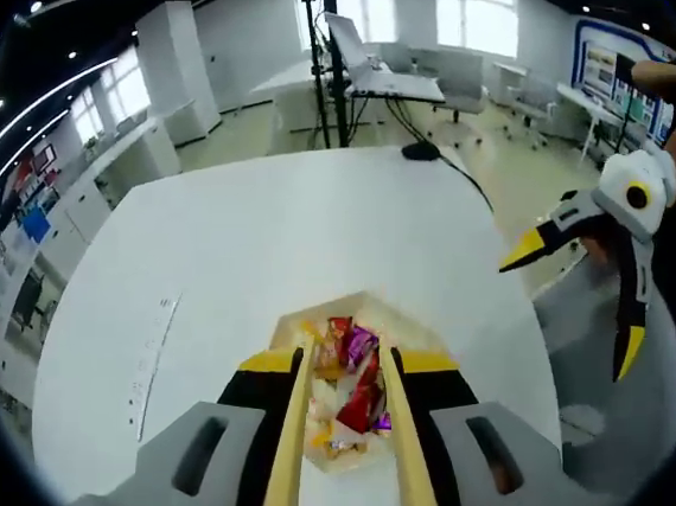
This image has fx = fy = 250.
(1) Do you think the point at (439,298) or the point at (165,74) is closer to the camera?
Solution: Looks like the point at (439,298).
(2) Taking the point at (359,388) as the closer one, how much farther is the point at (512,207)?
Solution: Around 1.251 m deeper.
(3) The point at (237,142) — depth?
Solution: 2.824 m.
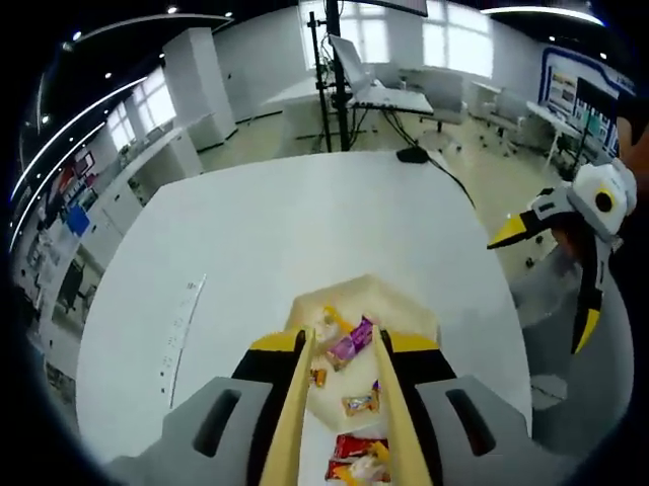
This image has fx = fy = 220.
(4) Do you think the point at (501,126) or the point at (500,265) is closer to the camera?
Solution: Looks like the point at (500,265).
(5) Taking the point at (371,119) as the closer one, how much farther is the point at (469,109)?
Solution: Around 0.688 m deeper.
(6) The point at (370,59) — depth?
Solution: 2.956 m.
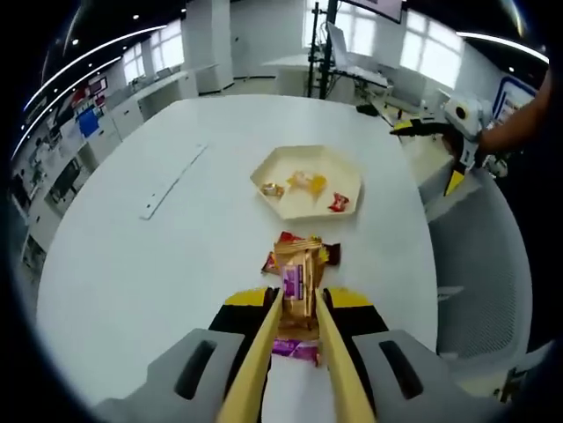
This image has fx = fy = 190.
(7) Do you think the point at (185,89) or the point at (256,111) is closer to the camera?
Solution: Looks like the point at (256,111).
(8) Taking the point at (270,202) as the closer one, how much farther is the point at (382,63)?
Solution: Around 2.599 m deeper.
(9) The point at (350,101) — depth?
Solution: 2.548 m.
